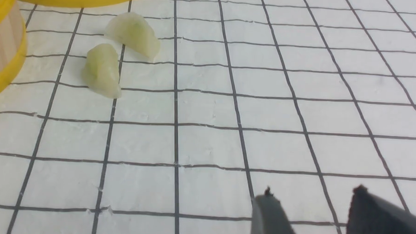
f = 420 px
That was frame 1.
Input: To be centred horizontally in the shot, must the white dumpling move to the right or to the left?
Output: right
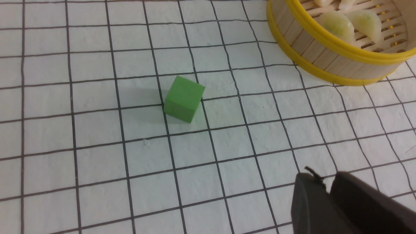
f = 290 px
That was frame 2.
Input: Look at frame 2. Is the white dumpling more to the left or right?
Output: right
